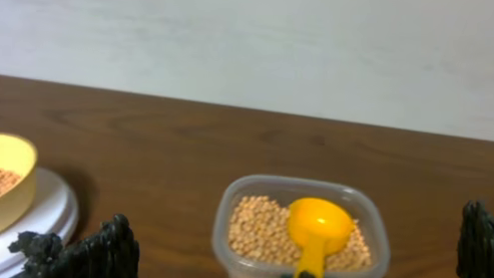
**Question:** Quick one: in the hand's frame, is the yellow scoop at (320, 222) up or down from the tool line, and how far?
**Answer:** For the arm to point straight at the yellow scoop at (320, 222), its up/down shift in the tool frame is 15 cm down.

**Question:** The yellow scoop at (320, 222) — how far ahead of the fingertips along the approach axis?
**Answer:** It's 19 cm.

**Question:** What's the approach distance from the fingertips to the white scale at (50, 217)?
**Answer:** About 17 cm along the axis.

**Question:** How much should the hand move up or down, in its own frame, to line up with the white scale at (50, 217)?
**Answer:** The TCP, moving up or down in the gripper's own frame to center on the white scale at (50, 217), needs to go 13 cm down.

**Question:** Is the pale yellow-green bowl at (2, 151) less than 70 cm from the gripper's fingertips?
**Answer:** Yes

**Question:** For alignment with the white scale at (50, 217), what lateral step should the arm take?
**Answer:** Roughly 23 cm left.

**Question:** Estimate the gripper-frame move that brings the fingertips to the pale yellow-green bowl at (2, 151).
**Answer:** Shift 29 cm left, 8 cm down and 21 cm forward.

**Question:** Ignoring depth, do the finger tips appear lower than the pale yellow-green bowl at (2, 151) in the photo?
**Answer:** Yes.

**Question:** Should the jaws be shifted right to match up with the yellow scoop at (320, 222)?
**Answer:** Yes

